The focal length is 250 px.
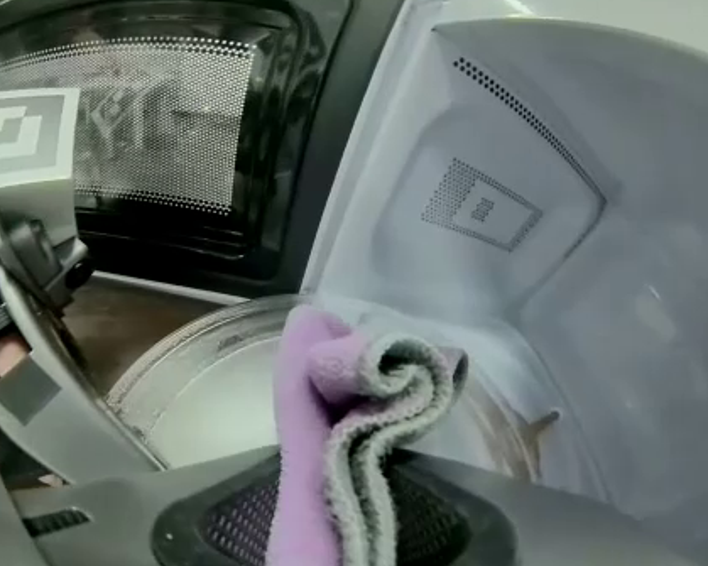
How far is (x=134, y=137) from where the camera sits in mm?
126

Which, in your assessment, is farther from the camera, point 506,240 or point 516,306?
point 516,306

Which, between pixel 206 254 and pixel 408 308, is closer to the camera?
pixel 206 254

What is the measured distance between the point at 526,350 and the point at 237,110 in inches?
13.26

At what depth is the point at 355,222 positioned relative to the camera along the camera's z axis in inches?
6.63

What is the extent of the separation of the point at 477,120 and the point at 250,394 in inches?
8.23

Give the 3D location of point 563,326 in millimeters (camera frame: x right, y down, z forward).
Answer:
(245, 43, 250)

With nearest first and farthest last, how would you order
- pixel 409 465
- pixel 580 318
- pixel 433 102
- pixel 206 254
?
pixel 409 465 < pixel 433 102 < pixel 206 254 < pixel 580 318

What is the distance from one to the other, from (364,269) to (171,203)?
0.149 meters

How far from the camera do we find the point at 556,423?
0.185 m

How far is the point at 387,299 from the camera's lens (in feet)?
0.703

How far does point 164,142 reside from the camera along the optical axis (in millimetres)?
133

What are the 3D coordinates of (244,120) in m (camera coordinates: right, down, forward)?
(-0.062, -0.097, 0.133)

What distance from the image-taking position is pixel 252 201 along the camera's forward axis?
0.164 m

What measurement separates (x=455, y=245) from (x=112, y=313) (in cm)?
30.5

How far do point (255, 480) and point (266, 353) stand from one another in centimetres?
8.7

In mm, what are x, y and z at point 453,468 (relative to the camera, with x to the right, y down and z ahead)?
(36, 64, 73)

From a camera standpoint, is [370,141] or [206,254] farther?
[206,254]

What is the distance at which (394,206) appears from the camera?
0.183m

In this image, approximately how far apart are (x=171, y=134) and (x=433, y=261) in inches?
8.70

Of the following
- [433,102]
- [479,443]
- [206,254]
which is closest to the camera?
[433,102]

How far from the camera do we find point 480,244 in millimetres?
239

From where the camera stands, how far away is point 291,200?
0.158m
